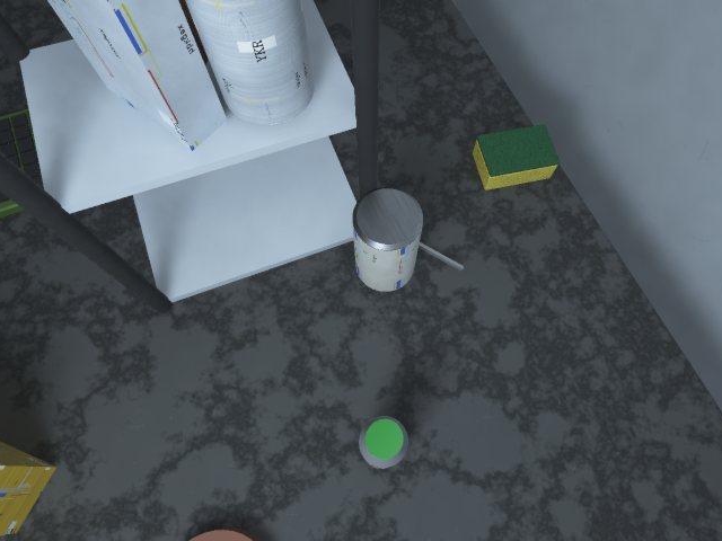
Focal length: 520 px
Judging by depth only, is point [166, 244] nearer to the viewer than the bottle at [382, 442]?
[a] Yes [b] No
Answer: [b] No
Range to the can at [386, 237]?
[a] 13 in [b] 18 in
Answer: [b] 18 in
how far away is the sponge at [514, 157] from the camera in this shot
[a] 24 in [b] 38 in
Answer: [a] 24 in
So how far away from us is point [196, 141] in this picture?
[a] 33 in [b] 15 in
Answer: [b] 15 in
